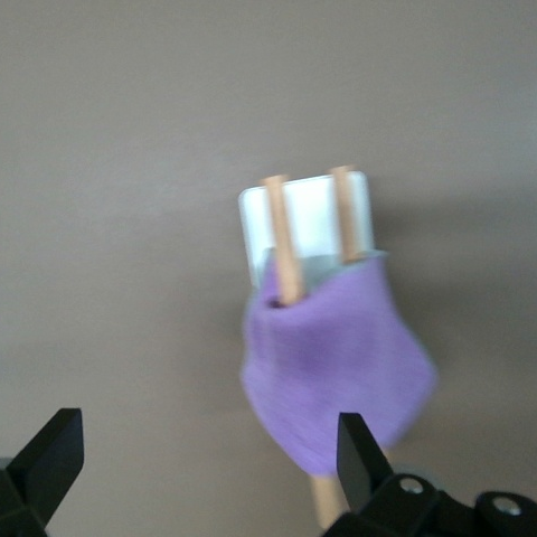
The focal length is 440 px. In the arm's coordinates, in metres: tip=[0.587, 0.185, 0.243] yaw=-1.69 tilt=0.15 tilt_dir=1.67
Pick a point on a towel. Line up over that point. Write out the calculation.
Towel: at (336, 370)
Spot straight below the gripper: (253, 336)
Offset right in the image ≈ 0.055 m
Offset up in the image ≈ -0.015 m
Image right, in the arm's axes = (cos(yaw), sin(yaw)) = (cos(-1.69), sin(-1.69)) = (-0.119, -0.993)
Image up, in the arm's axes = (-sin(yaw), cos(yaw)) = (0.993, -0.119)
Move = offset right * image right + offset up * image up = 0.055 * (-0.119, -0.993) + (-0.015) * (0.993, -0.119) = (-0.021, -0.053) m
New position = tip + move = (0.587, 0.185) + (-0.021, -0.053) = (0.566, 0.132) m
Distance to move = sqrt((-0.021)^2 + (-0.053)^2) = 0.057 m
Already lined up (within 0.02 m)? 0.057 >= 0.02, so no
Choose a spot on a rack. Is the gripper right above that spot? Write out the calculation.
Rack: at (308, 214)
Spot straight below the gripper: (253, 336)
Offset right in the image ≈ 0.039 m
Offset up in the image ≈ 0.086 m
Image right, in the arm's axes = (cos(yaw), sin(yaw)) = (cos(-1.69), sin(-1.69)) = (-0.119, -0.993)
Image up, in the arm's axes = (-sin(yaw), cos(yaw)) = (0.993, -0.119)
Move = offset right * image right + offset up * image up = 0.039 * (-0.119, -0.993) + 0.086 * (0.993, -0.119) = (0.081, -0.049) m
New position = tip + move = (0.587, 0.185) + (0.081, -0.049) = (0.668, 0.136) m
Distance to move = sqrt(0.081^2 + (-0.049)^2) = 0.095 m
Lined up (within 0.02 m)? 0.095 >= 0.02, so no
